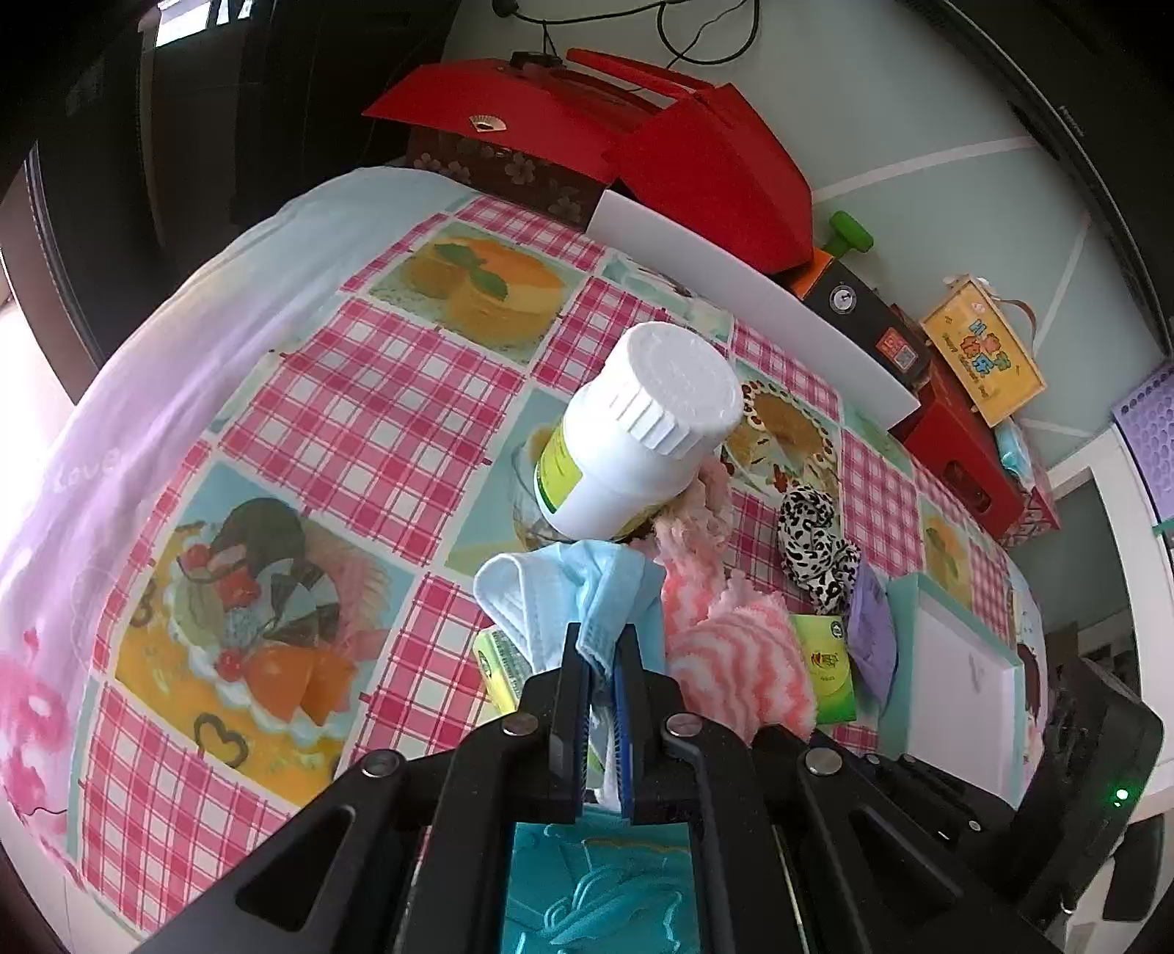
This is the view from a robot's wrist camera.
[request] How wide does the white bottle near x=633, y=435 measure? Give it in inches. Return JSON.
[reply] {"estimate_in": 2.1}
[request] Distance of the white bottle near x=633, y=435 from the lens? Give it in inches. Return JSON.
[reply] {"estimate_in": 5.7}
